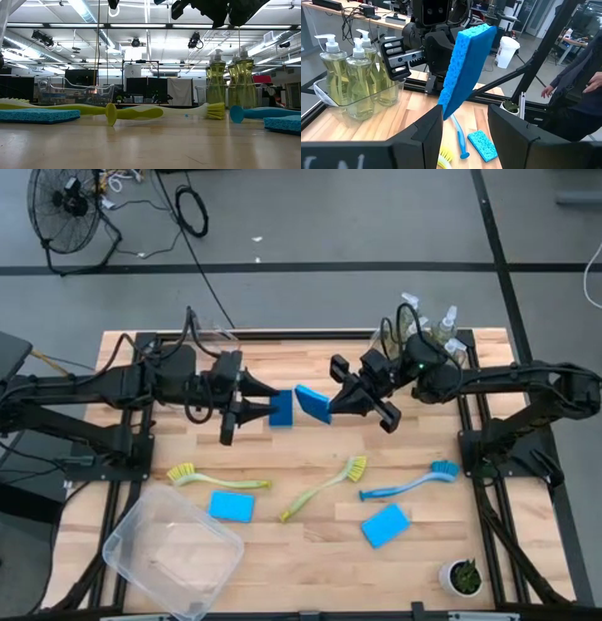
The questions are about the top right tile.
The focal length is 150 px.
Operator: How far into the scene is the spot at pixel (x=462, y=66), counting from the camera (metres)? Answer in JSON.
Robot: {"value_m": 0.128}
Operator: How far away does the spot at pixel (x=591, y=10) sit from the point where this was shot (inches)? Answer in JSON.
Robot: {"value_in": 163.8}
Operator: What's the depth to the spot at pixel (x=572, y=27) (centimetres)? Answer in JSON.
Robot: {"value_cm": 442.9}
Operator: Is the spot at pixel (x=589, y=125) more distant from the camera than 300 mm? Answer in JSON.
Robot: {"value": true}
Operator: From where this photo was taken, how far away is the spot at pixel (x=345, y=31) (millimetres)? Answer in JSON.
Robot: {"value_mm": 1828}
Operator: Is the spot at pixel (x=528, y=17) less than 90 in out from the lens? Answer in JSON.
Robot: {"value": false}
